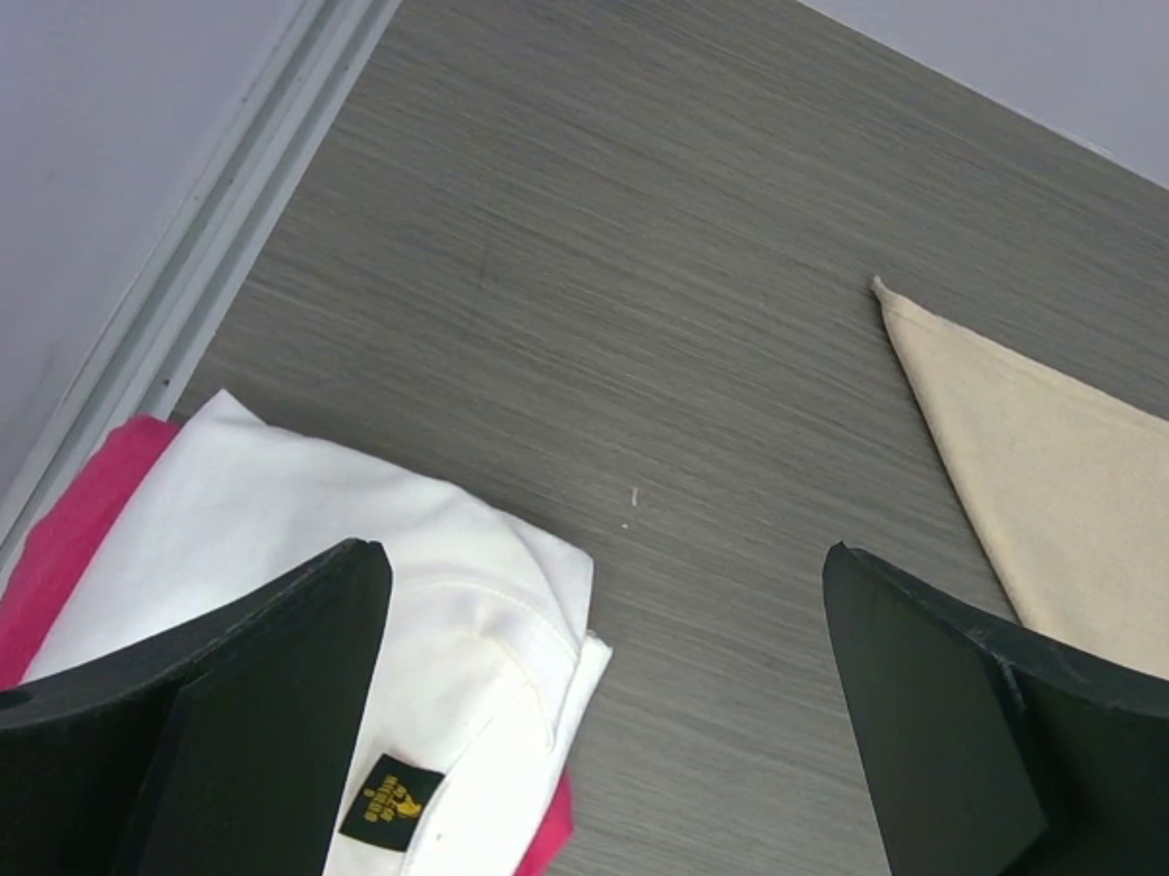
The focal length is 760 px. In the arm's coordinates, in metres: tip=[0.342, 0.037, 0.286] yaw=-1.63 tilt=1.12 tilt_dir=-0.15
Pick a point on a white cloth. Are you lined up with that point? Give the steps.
White cloth: pixel (489, 669)
Going straight down, the gripper lands at: (521, 615)
Gap right in the picture ≈ -0.014 m
Gap up in the picture ≈ -0.025 m
Picture right, in the arm's axes = (cos(yaw), sin(yaw)) = (cos(-1.63), sin(-1.63)) = (-0.059, -0.998)
Picture up, in the arm's axes = (-sin(yaw), cos(yaw)) = (0.998, -0.059)
Move = gap right × picture right + gap up × picture up = -0.014 × (-0.059, -0.998) + (-0.025) × (0.998, -0.059) = (-0.024, 0.015) m
Target = tip + move = (0.342, 0.037) + (-0.024, 0.015) = (0.318, 0.052) m
Length of the move = √((-0.024)² + 0.015²) = 0.028 m
Lined up (within 0.02 m)? 0.028 ≥ 0.02, so no
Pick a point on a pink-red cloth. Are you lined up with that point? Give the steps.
Pink-red cloth: pixel (63, 543)
Going straight down, the gripper lands at: (521, 615)
Gap right in the picture ≈ -0.203 m
Gap up in the picture ≈ 0.030 m
Picture right, in the arm's axes = (cos(yaw), sin(yaw)) = (cos(-1.63), sin(-1.63)) = (-0.059, -0.998)
Picture up, in the arm's axes = (-sin(yaw), cos(yaw)) = (0.998, -0.059)
Move = gap right × picture right + gap up × picture up = -0.203 × (-0.059, -0.998) + 0.030 × (0.998, -0.059) = (0.042, 0.201) m
Target = tip + move = (0.342, 0.037) + (0.042, 0.201) = (0.384, 0.238) m
Length of the move = √(0.042² + 0.201²) = 0.205 m
Lined up (within 0.02 m)? 0.205 ≥ 0.02, so no
